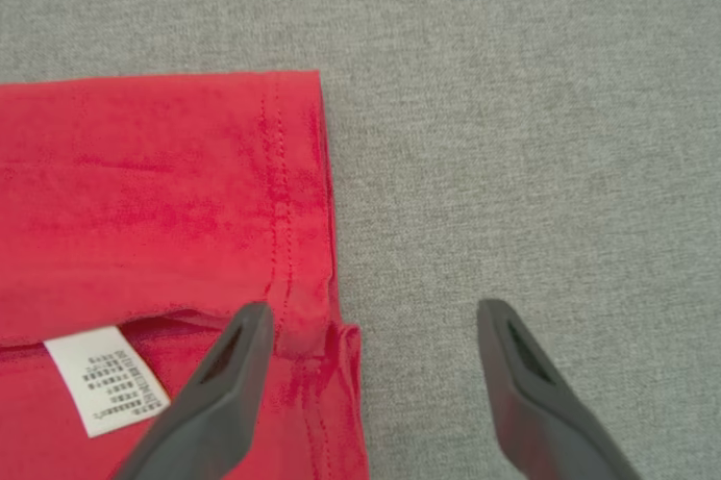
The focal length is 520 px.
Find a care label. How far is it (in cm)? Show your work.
Position in the image: (120, 397)
Edges: (87, 332), (131, 423)
Span in pixels = √((131 - 87)² + (423 - 332)²) = 101 px
Real span ≈ 2.8 cm
Depth = focal length · real span / span in pixels = 520 · 2.8 / 101 = 14.4 cm
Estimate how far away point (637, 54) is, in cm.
17.7
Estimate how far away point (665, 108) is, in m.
0.173
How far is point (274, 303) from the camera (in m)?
0.145
